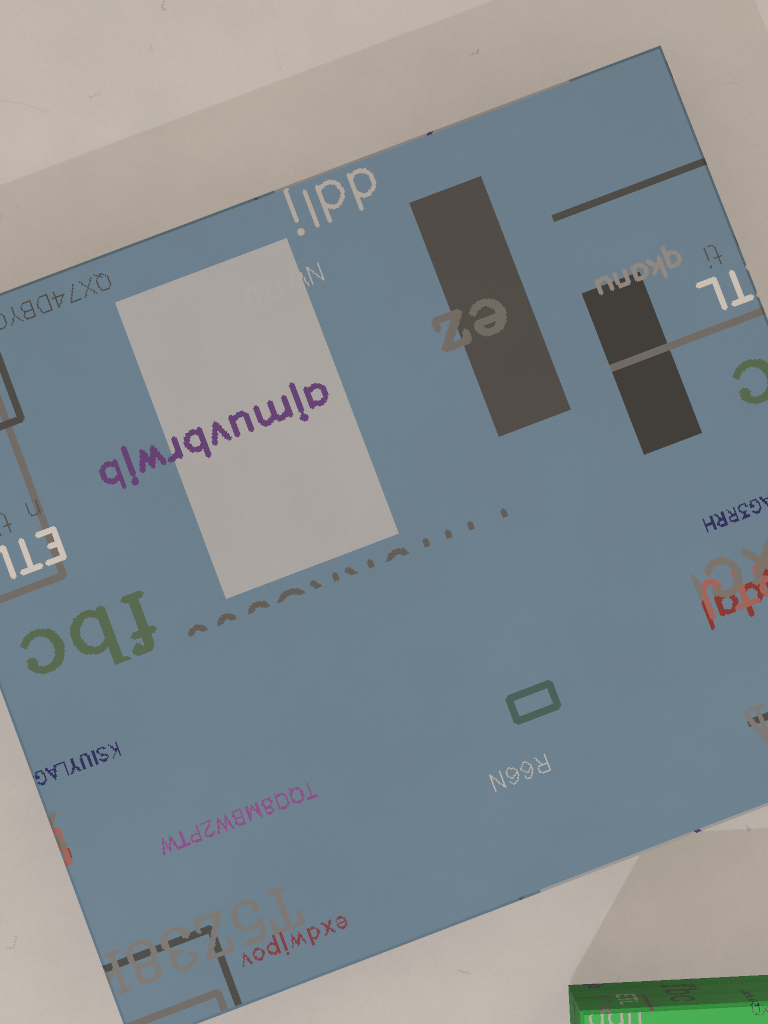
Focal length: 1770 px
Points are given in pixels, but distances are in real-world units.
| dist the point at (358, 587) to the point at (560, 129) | 11.5 centimeters |
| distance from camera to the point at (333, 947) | 40.1 centimeters |
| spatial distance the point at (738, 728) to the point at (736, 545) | 4.2 centimeters |
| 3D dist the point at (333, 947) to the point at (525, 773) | 5.8 centimeters |
